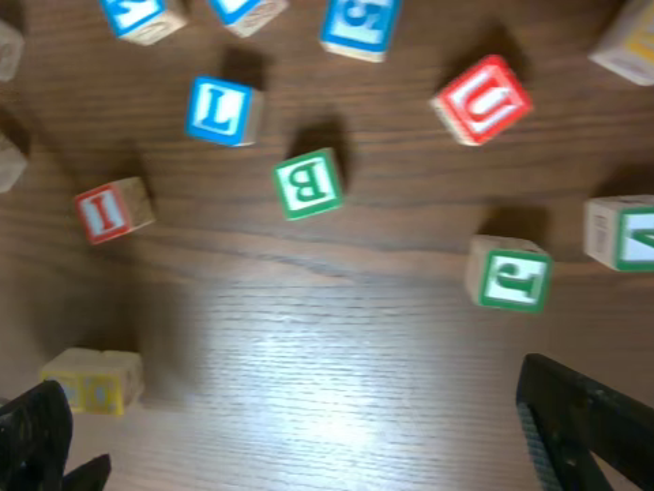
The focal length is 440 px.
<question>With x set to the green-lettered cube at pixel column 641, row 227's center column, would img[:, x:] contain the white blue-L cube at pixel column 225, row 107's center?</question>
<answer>no</answer>
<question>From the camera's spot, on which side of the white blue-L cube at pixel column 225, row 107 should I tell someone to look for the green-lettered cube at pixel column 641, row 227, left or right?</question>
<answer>right</answer>
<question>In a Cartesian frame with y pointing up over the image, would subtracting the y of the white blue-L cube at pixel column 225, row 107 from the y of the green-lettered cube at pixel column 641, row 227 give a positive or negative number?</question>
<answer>negative</answer>
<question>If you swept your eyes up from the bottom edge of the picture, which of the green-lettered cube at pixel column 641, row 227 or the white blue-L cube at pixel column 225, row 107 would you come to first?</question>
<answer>the green-lettered cube</answer>
